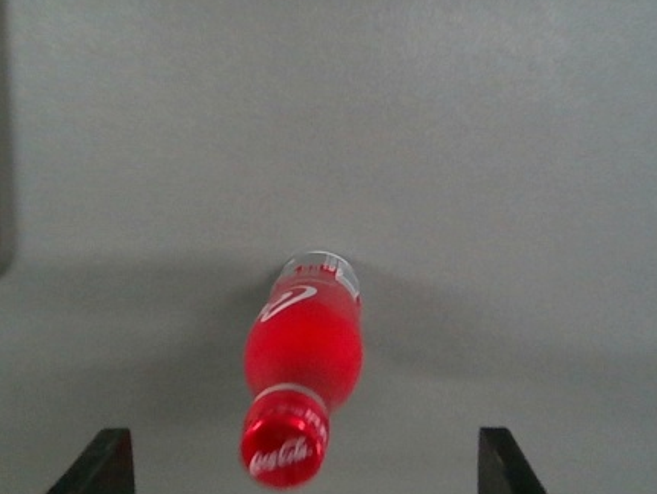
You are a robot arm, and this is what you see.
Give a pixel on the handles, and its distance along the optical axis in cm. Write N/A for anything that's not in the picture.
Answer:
N/A
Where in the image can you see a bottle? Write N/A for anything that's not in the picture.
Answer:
299,381
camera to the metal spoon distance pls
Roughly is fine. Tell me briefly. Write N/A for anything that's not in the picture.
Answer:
N/A
